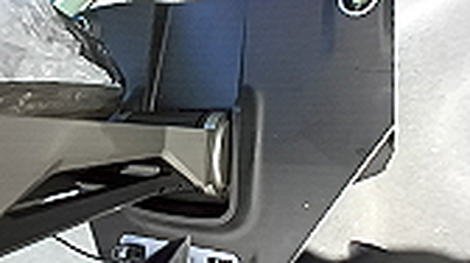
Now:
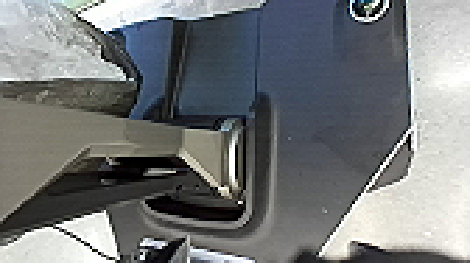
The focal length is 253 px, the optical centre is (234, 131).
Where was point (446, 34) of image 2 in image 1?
out of view
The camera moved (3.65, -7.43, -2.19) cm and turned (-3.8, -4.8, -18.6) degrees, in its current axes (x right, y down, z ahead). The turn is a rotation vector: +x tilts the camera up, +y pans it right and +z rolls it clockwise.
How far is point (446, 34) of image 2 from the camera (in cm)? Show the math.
Same point in image 1: out of view, so can't triangulate
Depth ≈ 56.3 cm
